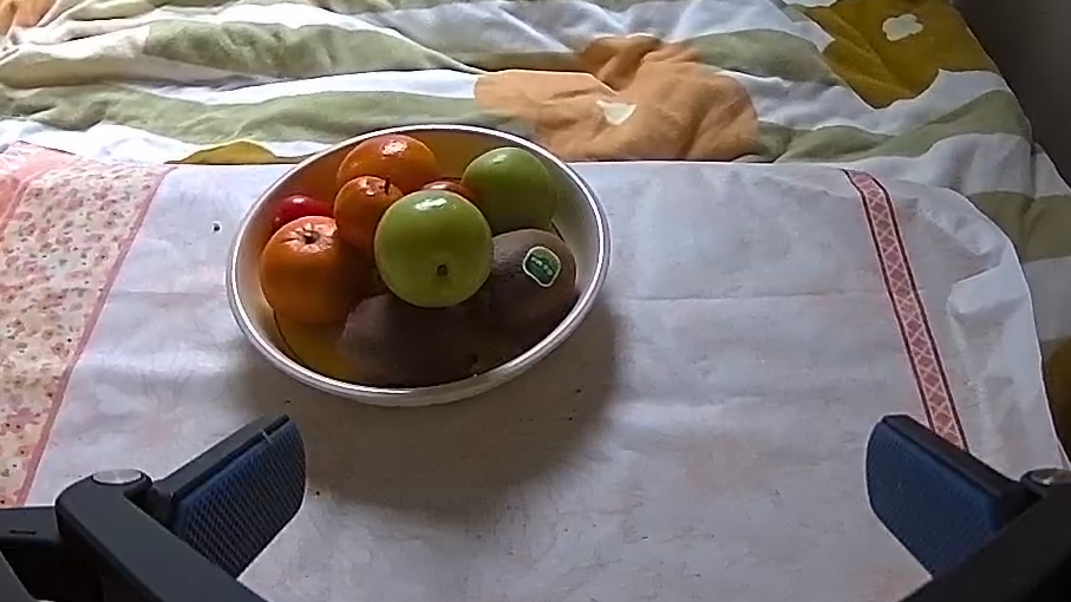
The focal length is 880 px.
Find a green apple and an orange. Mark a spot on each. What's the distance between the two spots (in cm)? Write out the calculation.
Green apple: pixel (433, 248), depth ≈ 38.4 cm
Orange: pixel (313, 268), depth ≈ 41.8 cm
Difference across the image ≈ 6.7 cm
Depth difference = 41.8 - 38.4 = 3.4 cm
Straight-line distance = sqrt(difference across the image^2 + depth difference^2) = sqrt(6.7^2 + 3.4^2) = 7.5 cm
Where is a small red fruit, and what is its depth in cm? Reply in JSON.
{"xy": [298, 209], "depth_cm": 46.8}
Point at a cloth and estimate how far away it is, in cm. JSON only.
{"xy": [744, 339], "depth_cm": 44.7}
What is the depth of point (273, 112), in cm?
88.6
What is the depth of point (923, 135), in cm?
82.9
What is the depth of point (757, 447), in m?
0.398
